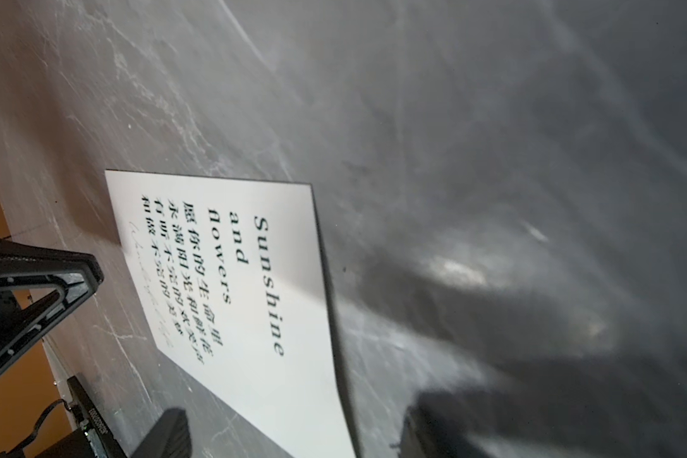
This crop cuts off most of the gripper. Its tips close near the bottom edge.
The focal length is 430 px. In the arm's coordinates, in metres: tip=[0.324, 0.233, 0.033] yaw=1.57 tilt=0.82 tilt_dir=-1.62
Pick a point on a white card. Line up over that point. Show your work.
White card: pixel (218, 241)
Where the gripper would land: (357, 375)
Offset right in the image ≈ -0.059 m
Offset up in the image ≈ 0.012 m
Image right, in the arm's axes = (cos(yaw), sin(yaw)) = (cos(1.57), sin(1.57)) = (0.001, 1.000)
Image up, in the arm's axes = (-sin(yaw), cos(yaw)) = (-1.000, 0.001)
Move = offset right × image right + offset up × image up = -0.059 × (0.001, 1.000) + 0.012 × (-1.000, 0.001) = (-0.012, -0.059) m
New position = tip + move = (0.324, 0.233) + (-0.012, -0.059) = (0.312, 0.174) m
Distance to move = √((-0.012)² + (-0.059)²) = 0.060 m
Already lined up (within 0.02 m)? 0.060 ≥ 0.02, so no
